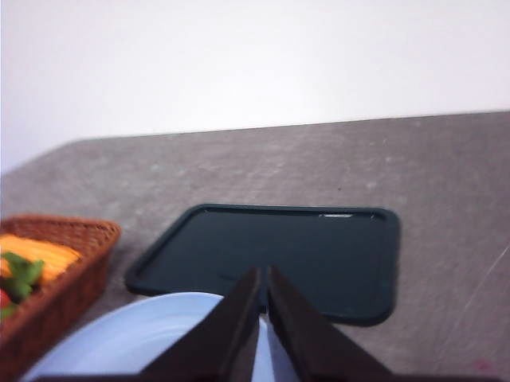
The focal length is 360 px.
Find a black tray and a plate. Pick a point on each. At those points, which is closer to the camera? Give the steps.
Black tray: at (337, 252), depth ≈ 34.9 cm
Plate: at (121, 342), depth ≈ 30.0 cm
Compare the depths: 30.0 < 34.9
Closer: plate
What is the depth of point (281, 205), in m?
0.458
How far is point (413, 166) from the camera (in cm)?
49.4
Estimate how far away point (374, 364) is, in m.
0.069
